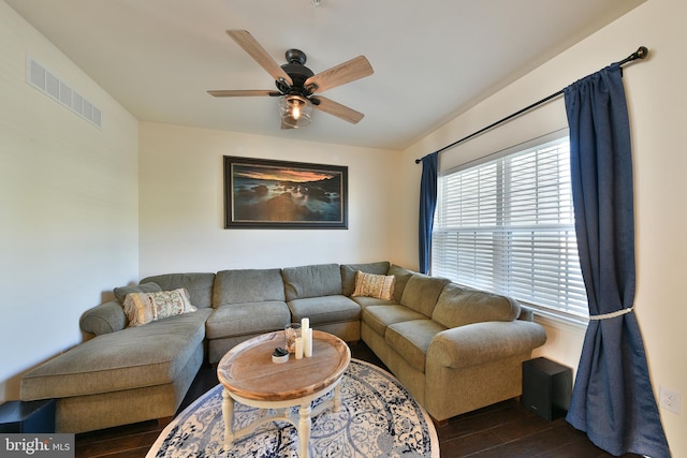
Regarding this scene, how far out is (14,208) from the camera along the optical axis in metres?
1.56

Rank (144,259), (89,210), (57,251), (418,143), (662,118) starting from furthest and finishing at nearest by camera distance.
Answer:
(418,143) > (144,259) > (89,210) > (57,251) > (662,118)

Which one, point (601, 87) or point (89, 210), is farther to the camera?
point (89, 210)

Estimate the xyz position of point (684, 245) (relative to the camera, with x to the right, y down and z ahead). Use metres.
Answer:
(1.81, 0.09, 1.30)

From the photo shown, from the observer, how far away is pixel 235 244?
327 centimetres

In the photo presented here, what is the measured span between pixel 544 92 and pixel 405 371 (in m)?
2.48

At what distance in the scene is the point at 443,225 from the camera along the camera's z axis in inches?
125

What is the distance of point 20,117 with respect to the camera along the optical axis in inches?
62.5

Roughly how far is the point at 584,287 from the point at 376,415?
1.69 m

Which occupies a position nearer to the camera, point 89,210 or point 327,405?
point 327,405

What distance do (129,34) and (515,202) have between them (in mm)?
3220

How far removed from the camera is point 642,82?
1434 millimetres

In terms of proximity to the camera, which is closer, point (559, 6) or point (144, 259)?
point (559, 6)

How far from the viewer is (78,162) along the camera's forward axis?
2.05 meters

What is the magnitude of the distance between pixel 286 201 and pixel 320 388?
2.54 metres

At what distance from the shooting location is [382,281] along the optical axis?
3.24 metres

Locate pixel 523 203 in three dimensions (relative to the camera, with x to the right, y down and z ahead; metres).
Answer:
(1.56, -0.22, 2.14)

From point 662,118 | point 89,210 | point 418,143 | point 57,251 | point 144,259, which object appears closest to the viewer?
point 662,118

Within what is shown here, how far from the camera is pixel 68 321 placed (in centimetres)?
191

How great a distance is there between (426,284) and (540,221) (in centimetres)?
119

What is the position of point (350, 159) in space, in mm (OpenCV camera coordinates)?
(108, -1075, 3791)

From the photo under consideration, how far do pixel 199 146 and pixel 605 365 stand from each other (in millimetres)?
4229

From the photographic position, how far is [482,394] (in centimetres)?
174
